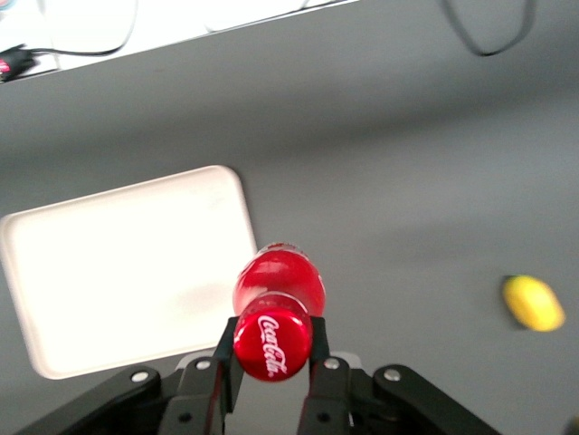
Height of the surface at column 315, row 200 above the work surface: 0 mm
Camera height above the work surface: 514 mm
